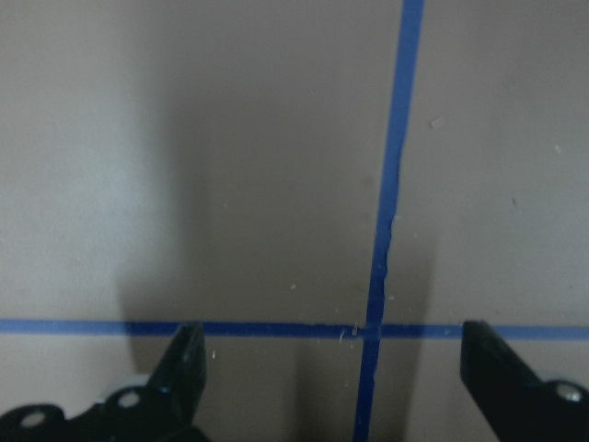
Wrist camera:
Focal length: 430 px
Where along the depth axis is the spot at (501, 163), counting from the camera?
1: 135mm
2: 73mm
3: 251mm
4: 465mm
3
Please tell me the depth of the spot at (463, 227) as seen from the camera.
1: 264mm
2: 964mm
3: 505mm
1
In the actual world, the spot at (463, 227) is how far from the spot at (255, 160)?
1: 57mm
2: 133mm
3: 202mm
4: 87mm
2
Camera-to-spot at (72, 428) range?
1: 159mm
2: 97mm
2
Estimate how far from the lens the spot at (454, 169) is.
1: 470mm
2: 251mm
2
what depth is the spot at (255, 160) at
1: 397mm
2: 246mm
2
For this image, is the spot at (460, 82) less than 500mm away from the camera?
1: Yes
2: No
1
